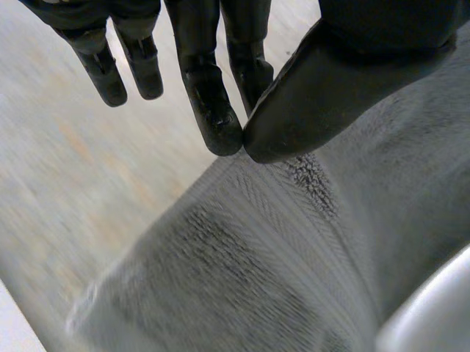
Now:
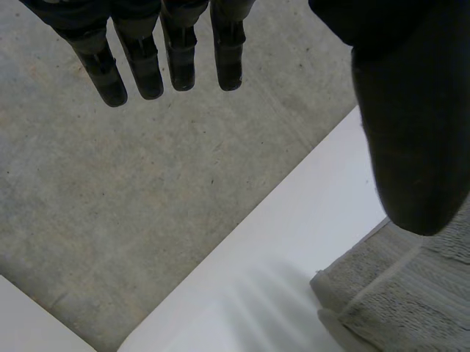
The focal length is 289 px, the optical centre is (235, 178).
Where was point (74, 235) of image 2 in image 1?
out of view
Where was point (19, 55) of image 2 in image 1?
[129, 177]
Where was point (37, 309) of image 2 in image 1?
out of view
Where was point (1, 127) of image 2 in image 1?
[104, 240]
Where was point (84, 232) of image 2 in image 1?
out of view
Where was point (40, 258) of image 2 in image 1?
out of view
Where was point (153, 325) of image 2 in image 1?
out of view
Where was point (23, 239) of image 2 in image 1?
out of view
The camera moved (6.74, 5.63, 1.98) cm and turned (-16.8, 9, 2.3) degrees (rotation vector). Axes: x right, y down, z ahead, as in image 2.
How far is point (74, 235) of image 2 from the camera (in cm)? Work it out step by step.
In image 1: out of view, so can't triangulate
Depth: about 49.5 cm
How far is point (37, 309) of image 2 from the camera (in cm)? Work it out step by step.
In image 1: out of view, so can't triangulate
Depth: about 46.4 cm
